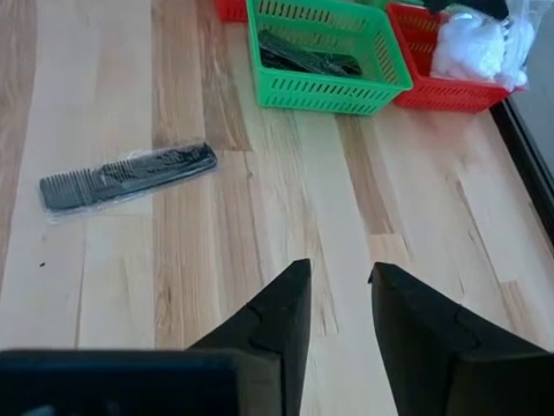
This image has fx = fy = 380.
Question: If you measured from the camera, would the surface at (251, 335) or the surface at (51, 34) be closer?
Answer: The surface at (251, 335)

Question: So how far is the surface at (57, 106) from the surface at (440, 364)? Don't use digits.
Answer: Thirty-four centimetres

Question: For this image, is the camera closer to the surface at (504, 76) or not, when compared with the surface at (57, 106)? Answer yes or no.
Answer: No

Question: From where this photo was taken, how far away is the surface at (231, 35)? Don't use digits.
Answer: Forty centimetres

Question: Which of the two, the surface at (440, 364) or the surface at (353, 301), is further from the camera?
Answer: The surface at (353, 301)

